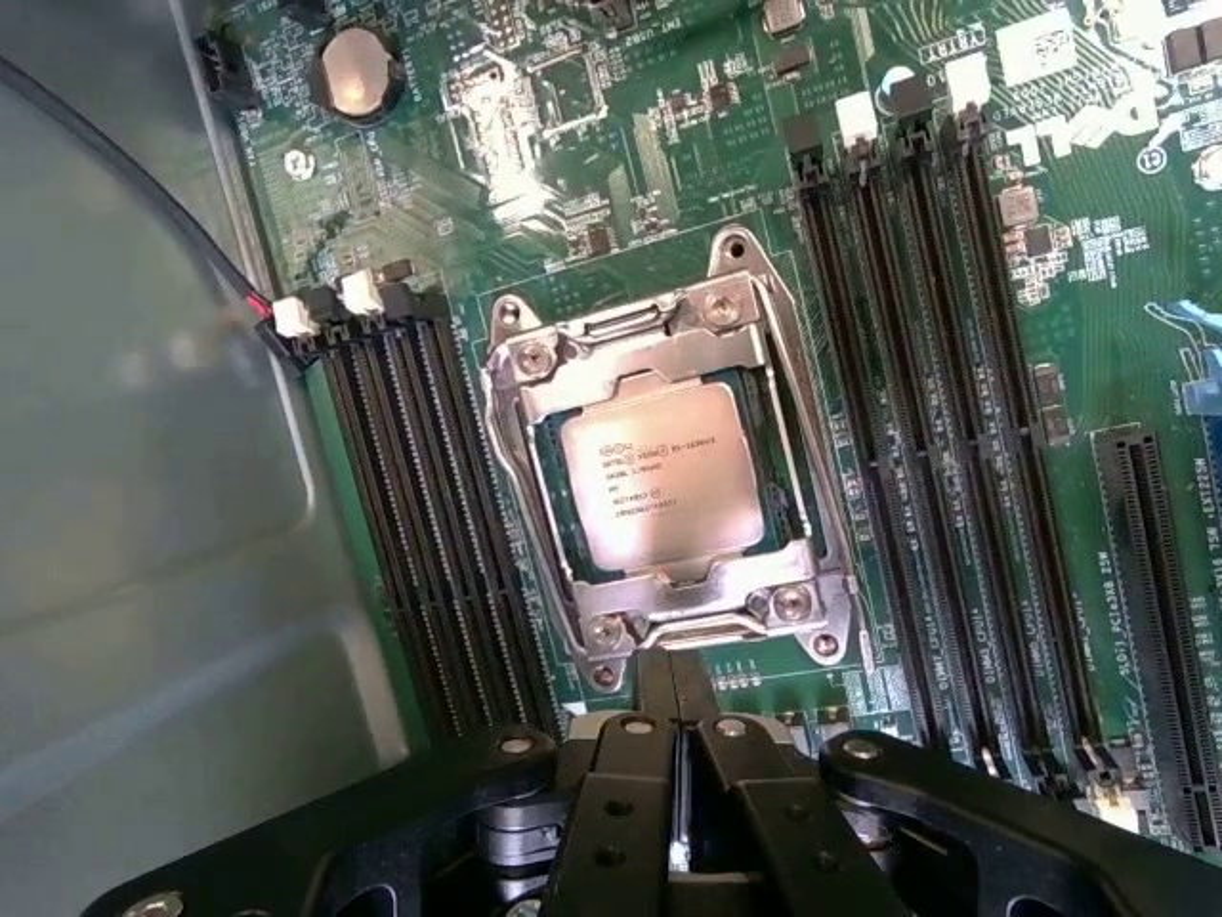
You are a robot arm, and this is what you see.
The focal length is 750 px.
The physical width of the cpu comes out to 4.4 cm.
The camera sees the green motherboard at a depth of 17.9 cm.
